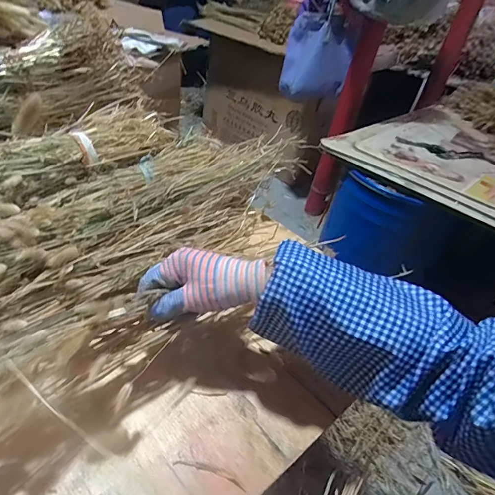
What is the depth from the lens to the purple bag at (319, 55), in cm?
145.3
